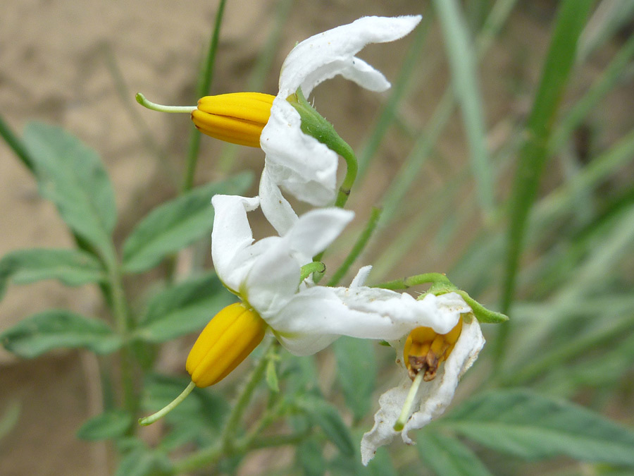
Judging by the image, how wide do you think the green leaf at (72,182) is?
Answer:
Roughly 0.8cm
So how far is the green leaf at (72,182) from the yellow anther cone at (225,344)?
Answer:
Roughly 4.4cm
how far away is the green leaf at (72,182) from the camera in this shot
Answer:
Roughly 10.3cm
